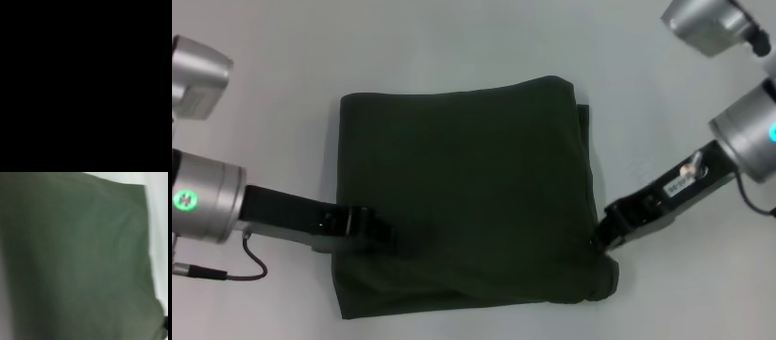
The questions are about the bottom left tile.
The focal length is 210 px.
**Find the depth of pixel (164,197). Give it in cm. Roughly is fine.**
Roughly 62 centimeters from the viewpoint.

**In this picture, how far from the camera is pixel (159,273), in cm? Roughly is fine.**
48 centimeters from the camera.

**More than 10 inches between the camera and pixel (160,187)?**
yes

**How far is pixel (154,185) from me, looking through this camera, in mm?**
The camera is 545 millimeters from pixel (154,185).

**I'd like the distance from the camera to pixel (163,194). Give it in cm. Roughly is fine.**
I'd say 62 centimeters.

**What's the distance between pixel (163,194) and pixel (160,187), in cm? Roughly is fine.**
About 3 centimeters apart.

